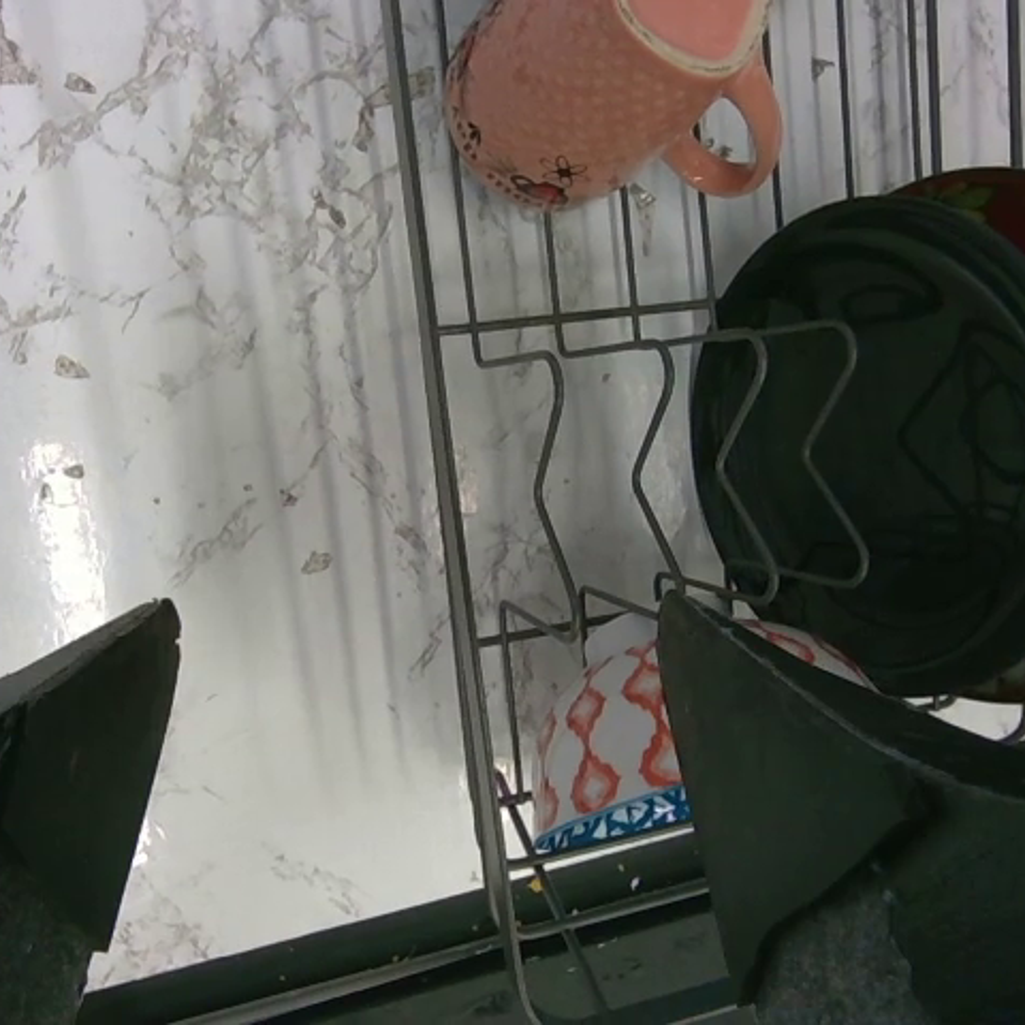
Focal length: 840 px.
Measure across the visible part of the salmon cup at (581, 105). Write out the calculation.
True span ~ 9.8 cm
Endpoints: (447, 105), (778, 105)
Span in pixels = 778 - 447 = 331 px
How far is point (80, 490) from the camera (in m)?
0.276
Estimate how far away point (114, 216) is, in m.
0.270
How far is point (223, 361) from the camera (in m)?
0.283
